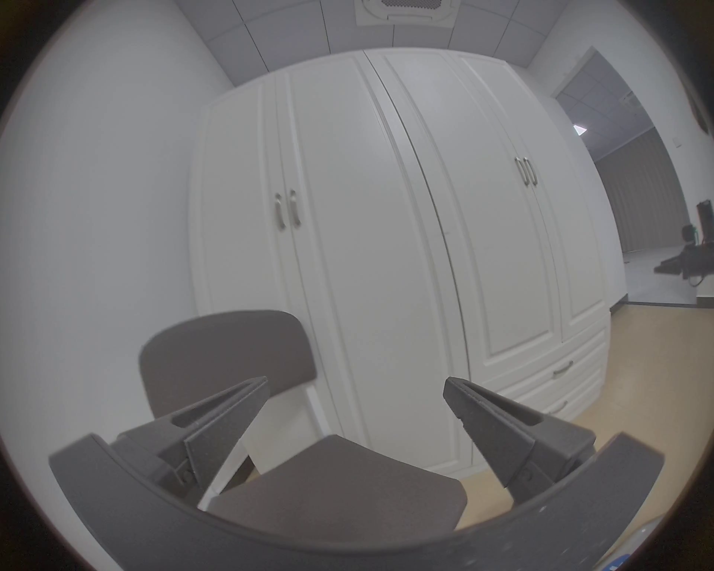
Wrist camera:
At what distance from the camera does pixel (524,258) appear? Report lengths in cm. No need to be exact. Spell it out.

Forty-seven centimetres

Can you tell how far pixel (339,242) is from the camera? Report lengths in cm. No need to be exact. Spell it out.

Fifty centimetres

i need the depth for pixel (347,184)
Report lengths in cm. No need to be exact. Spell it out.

Fifty centimetres

